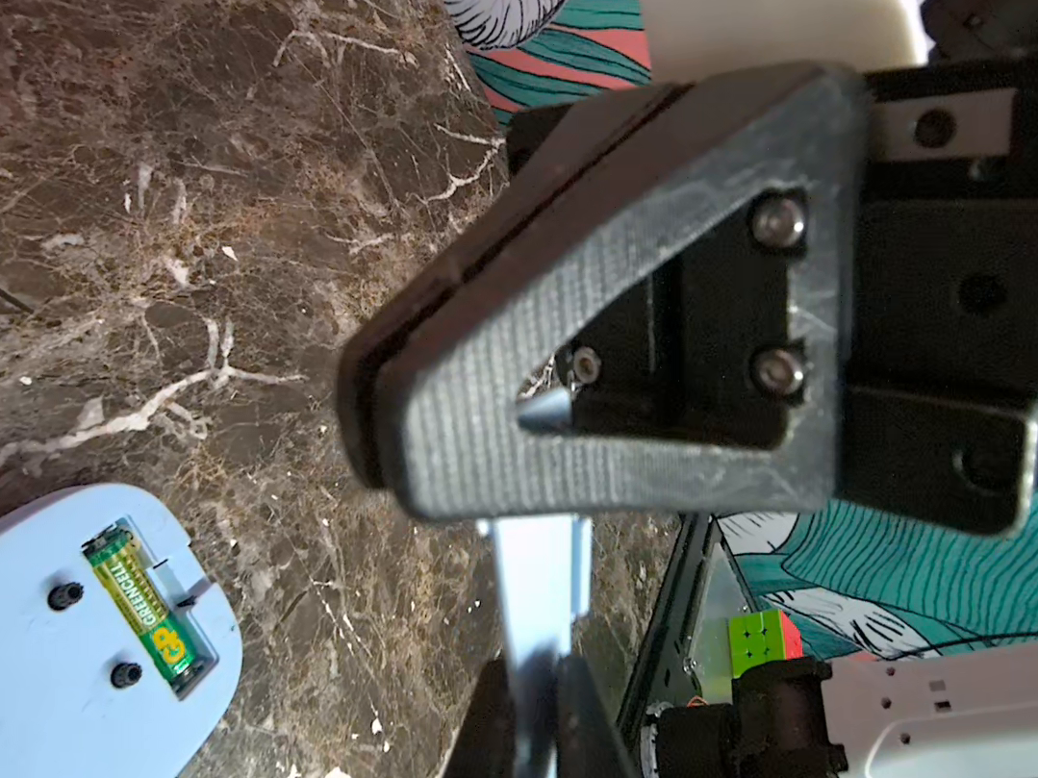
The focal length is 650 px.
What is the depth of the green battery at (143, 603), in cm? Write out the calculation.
True size: about 5.7 cm
Edges: (103, 531), (189, 686)
Size in pixels = sqrt((189 - 103)^2 + (686 - 531)^2) = 177 px
Distance = focal length * true size / size in pixels = 650 * 5.7 / 177 = 20.9 cm
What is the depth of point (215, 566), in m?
0.272
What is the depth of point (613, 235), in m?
0.077
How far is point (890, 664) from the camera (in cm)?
39.2
